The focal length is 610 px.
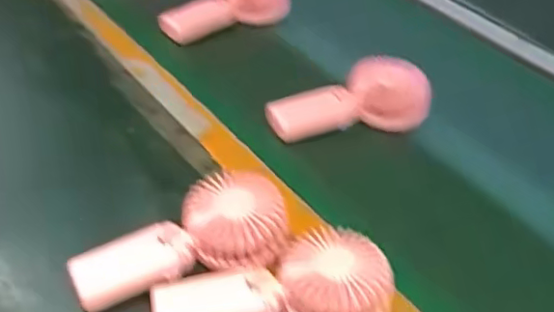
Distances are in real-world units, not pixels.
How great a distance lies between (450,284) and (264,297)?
0.603ft

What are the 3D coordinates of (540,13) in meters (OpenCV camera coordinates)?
(0.425, -0.231, 0.995)

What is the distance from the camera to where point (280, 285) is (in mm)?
474

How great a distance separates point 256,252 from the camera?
19.86 inches

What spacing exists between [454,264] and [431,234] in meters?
0.034

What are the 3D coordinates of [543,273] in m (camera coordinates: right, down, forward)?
(0.232, 0.102, 0.537)

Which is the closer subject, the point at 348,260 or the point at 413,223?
the point at 348,260

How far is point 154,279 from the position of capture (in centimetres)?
47.8

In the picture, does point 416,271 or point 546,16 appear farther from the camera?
point 546,16

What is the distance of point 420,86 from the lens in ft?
2.180

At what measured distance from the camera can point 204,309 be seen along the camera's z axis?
1.495 feet

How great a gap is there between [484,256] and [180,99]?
35.6cm

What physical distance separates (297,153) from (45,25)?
36.8 cm

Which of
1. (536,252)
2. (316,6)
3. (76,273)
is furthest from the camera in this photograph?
(316,6)

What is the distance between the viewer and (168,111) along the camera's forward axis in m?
0.659

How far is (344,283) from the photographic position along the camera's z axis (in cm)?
45.6

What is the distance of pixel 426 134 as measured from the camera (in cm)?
67.3

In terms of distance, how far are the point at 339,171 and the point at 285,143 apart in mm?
68

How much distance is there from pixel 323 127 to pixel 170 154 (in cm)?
16.7

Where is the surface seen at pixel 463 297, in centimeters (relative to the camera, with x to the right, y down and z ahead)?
(16.4, 12.5, 53.9)

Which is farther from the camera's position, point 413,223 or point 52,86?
point 52,86

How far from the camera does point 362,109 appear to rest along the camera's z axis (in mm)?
674

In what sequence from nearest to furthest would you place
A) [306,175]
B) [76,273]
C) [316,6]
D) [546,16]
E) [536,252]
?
1. [76,273]
2. [536,252]
3. [306,175]
4. [316,6]
5. [546,16]
